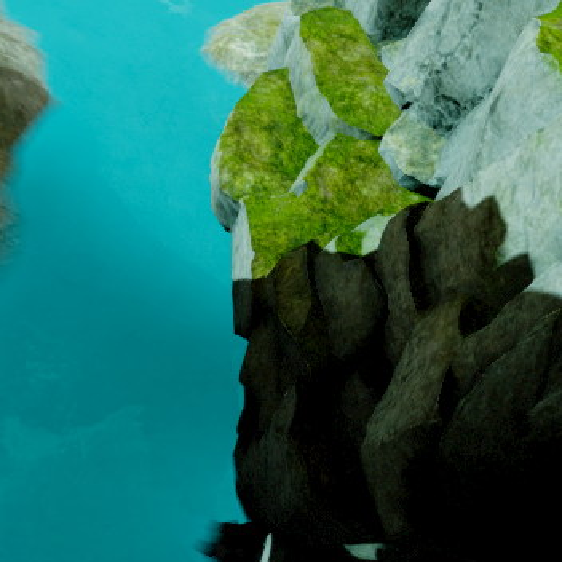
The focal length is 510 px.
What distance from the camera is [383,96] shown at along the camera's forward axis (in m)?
9.06

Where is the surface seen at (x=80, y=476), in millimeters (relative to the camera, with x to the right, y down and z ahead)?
(-3121, 3112, 8307)

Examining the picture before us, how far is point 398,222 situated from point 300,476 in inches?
111

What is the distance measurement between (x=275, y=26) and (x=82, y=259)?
8.93 meters

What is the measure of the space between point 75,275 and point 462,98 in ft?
24.8

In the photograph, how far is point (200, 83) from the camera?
13.9 metres

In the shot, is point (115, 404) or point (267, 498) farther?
point (115, 404)

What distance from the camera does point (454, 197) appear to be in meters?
4.55

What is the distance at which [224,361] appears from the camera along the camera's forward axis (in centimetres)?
993

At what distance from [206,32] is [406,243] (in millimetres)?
12073

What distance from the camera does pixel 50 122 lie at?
11.8m

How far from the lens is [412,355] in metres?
4.25

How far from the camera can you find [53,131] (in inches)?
464

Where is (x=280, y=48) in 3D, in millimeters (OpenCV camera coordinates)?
(46, -4922, 11191)

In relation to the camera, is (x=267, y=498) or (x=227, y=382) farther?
(x=227, y=382)

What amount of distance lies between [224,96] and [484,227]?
11067mm

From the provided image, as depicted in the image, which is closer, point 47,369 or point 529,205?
point 529,205

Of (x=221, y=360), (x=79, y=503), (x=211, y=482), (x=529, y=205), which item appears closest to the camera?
(x=529, y=205)

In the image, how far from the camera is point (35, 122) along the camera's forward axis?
11455 mm

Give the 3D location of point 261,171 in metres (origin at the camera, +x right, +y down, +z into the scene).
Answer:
(-0.29, -1.79, 8.63)

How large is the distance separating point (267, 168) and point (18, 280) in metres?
4.90

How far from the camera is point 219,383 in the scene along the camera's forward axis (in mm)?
9662

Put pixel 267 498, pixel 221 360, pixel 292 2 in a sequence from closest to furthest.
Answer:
pixel 267 498 → pixel 221 360 → pixel 292 2
